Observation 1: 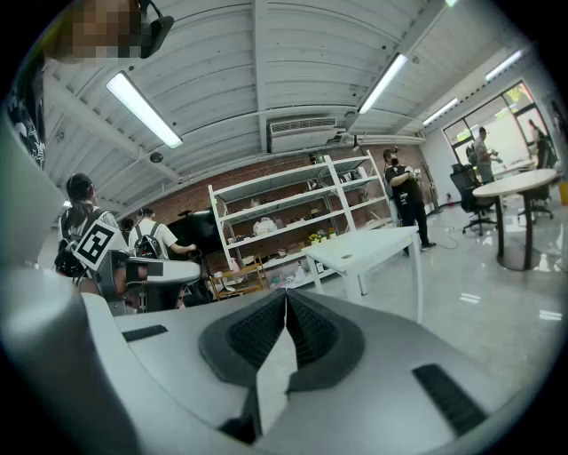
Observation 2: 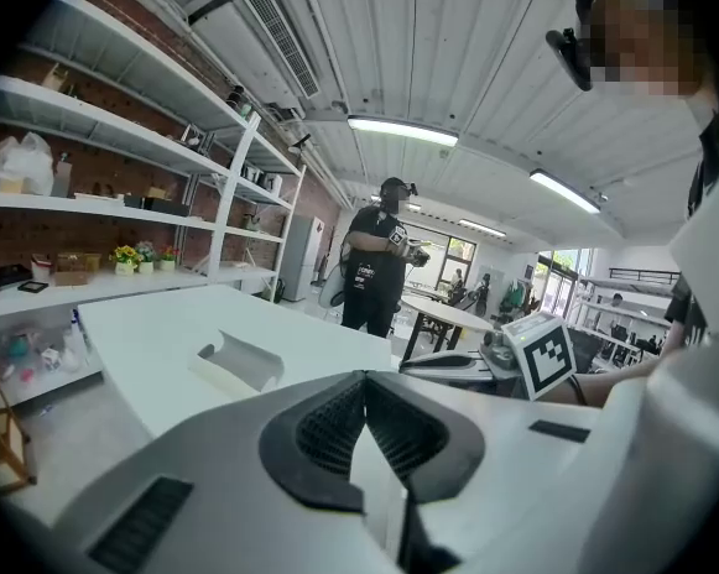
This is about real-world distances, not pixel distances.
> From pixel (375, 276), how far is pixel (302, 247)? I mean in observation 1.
1.23 metres.
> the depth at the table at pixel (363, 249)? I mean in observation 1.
0.67 metres.
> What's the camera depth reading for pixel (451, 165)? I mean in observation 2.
2.45 metres.
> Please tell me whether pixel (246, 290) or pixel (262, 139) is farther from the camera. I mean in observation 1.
Pixel (262, 139).
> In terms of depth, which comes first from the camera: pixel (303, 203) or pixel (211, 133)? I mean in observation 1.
Pixel (211, 133).
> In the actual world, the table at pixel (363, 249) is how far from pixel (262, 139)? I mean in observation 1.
2.43 metres.
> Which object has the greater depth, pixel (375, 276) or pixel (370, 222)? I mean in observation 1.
Pixel (370, 222).
